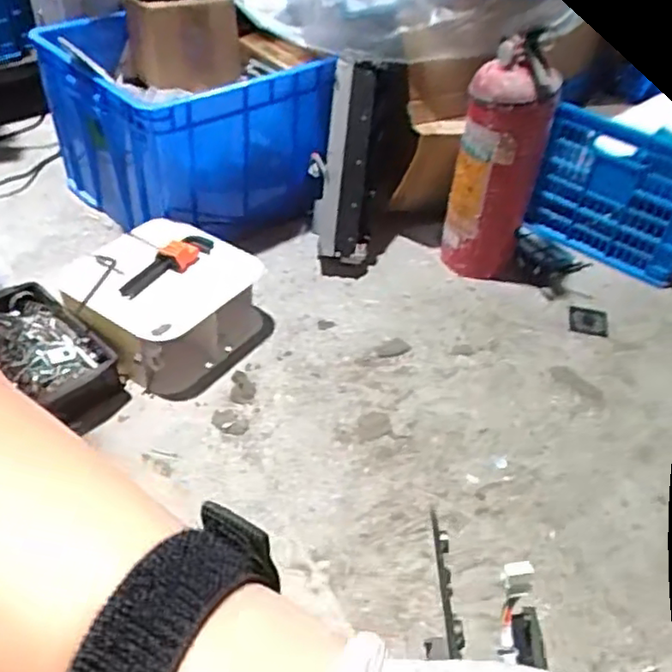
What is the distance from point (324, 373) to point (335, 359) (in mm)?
33

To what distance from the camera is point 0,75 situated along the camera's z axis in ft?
5.03

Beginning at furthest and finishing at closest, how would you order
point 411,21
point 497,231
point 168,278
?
point 497,231 → point 411,21 → point 168,278

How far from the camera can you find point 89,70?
1056mm

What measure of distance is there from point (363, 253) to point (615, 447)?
53.0 centimetres

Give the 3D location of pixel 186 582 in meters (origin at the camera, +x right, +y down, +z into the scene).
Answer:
(-0.034, 0.056, 0.149)

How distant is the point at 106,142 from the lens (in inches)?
45.54

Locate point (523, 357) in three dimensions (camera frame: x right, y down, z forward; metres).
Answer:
(0.306, 0.036, 1.067)

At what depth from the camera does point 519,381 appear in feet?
3.38

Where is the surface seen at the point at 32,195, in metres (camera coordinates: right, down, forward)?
(-0.614, -0.283, 1.317)

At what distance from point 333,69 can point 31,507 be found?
1.05 m

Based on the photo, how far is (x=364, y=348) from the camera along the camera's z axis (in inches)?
41.84

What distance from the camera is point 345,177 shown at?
3.920 ft

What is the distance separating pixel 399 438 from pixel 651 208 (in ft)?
2.11

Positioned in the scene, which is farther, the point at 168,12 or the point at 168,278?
the point at 168,12

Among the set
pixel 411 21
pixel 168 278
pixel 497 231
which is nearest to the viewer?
pixel 168 278

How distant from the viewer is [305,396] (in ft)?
3.25

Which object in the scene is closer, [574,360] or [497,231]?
[574,360]

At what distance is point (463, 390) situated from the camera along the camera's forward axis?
1.01m

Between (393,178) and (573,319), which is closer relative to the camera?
(573,319)

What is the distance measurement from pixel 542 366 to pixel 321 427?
381 mm

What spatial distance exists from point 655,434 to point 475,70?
65.4cm

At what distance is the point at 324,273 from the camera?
1.21 meters
